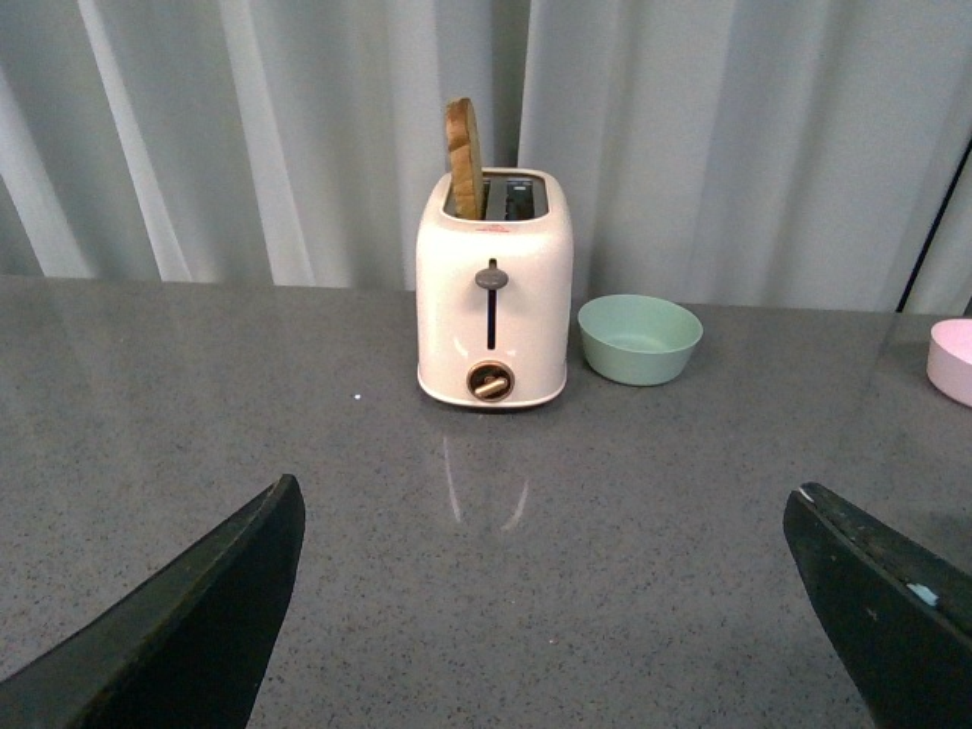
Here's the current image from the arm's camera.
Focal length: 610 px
axial distance tip to the toaster = 34.2 centimeters
lateral correction for the toaster = left by 0.2 centimeters
